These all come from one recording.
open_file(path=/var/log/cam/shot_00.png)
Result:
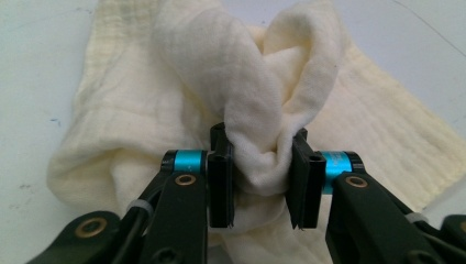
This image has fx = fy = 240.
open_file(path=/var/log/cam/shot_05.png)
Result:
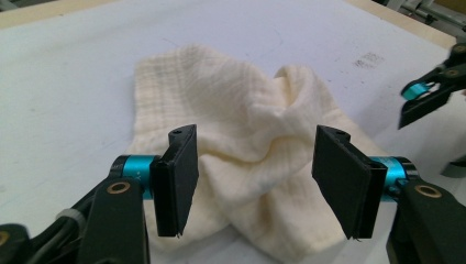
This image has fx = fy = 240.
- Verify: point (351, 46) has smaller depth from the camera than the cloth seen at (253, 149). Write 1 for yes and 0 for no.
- 0
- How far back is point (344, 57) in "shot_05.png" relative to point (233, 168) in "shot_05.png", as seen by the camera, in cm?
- 14.3 cm
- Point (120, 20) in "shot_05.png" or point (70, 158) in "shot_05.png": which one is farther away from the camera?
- Point (120, 20) in "shot_05.png"
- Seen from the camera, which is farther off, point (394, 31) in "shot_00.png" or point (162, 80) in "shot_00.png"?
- Point (394, 31) in "shot_00.png"
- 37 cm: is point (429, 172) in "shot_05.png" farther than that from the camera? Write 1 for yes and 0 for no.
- 0
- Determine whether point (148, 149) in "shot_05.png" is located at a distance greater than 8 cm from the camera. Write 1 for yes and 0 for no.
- 1
